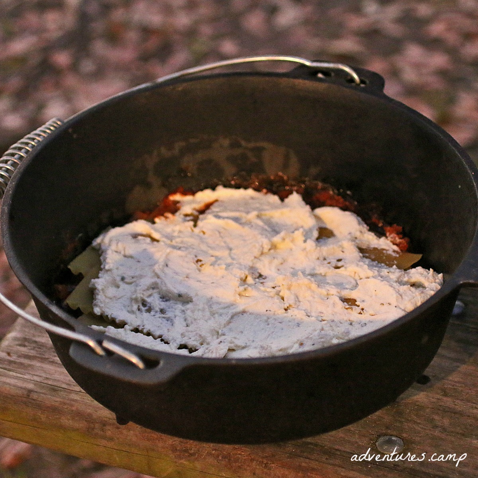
From where this photo was taken, how far away is the pot side tab handle at column 123, row 361? In centimetres, please. Answer in JSON. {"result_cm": 53.4}
Find the distance between the spot at pixel column 46, row 370 and the camera. In centimetres, please. Answer in JSON. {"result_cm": 69.1}
Estimate the true distance between the pot side tab handle at column 123, row 361 and the spot at pixel column 46, row 370. In centimetres, please. Answer in JSON. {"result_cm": 17.8}
At what distance from the camera does the spot at pixel column 392, row 300 appear? In centimetres, please. Answer in JSON. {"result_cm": 65.7}
I'd like the distance from the camera to the spot at pixel column 152, row 130. In centimetres, please. Answer in JSON. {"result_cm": 77.1}
